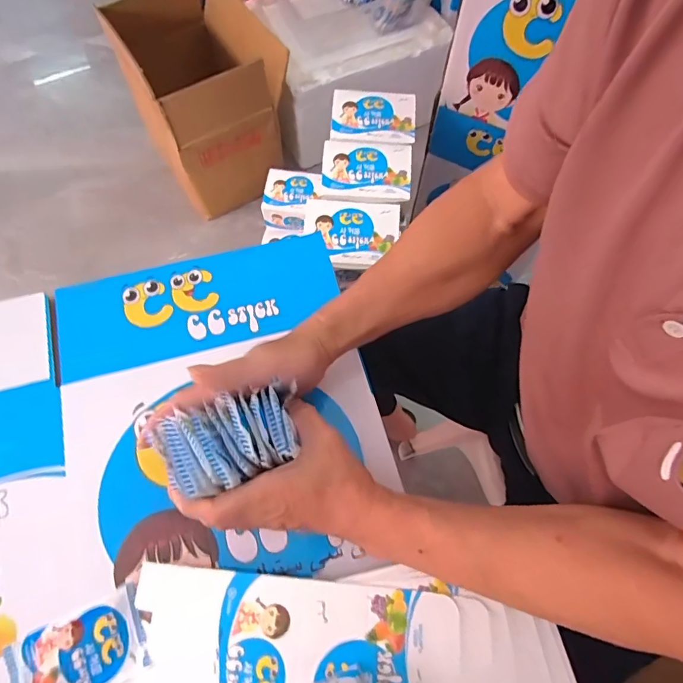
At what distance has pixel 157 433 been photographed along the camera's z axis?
356mm

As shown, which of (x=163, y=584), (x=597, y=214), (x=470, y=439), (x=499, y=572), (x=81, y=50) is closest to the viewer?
(x=597, y=214)

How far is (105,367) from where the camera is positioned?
0.457 m

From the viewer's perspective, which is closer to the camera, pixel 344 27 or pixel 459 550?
pixel 459 550

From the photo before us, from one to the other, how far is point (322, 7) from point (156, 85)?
497 mm

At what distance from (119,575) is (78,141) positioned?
138.5cm

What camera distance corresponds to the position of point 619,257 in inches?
10.48

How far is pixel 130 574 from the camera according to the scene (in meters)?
0.387

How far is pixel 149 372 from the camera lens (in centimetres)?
45.8

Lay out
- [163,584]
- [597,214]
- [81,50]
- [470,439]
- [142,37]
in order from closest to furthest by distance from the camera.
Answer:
[597,214] < [163,584] < [470,439] < [142,37] < [81,50]

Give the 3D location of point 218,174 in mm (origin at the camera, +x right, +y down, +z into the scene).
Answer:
(-306, -414, 1129)

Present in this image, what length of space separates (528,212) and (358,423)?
0.259 m

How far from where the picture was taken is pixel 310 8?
119.0cm

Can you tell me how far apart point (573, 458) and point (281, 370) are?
0.810 ft

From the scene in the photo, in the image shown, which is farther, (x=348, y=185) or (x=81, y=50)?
(x=81, y=50)

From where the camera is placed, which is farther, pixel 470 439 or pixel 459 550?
pixel 470 439

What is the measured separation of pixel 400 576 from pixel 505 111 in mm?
725

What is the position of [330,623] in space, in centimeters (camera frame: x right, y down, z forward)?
(-0.9, 22.0, 35.4)

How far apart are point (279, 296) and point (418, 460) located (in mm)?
606

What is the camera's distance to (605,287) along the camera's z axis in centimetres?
28.6

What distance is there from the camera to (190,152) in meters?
1.041

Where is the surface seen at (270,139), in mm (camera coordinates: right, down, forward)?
(-176, -500, 1128)

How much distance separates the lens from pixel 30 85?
1369mm
